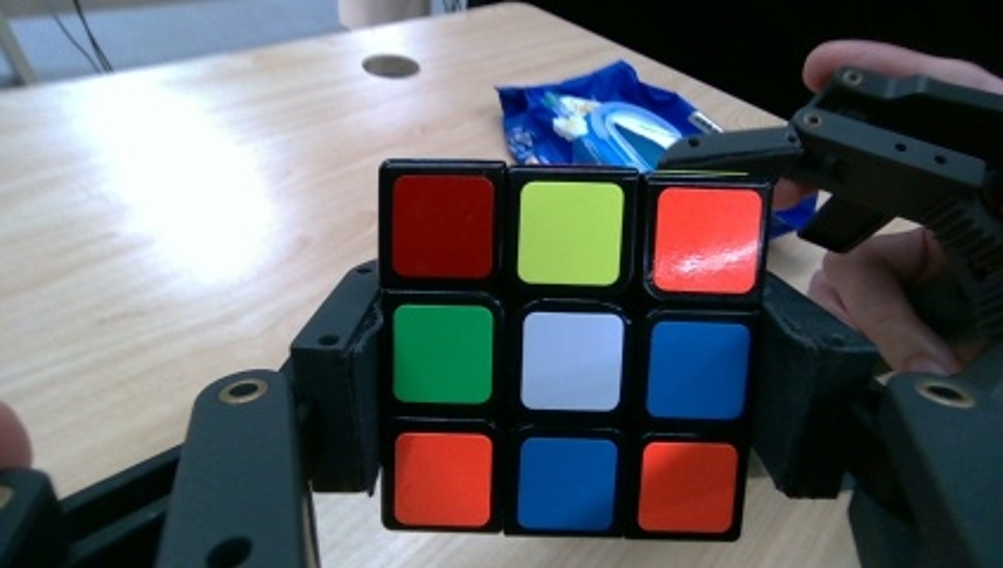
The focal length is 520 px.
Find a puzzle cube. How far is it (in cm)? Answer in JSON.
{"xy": [571, 349], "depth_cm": 8.1}
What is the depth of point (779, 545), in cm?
19.1
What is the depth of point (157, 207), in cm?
28.1
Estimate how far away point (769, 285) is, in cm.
9.1
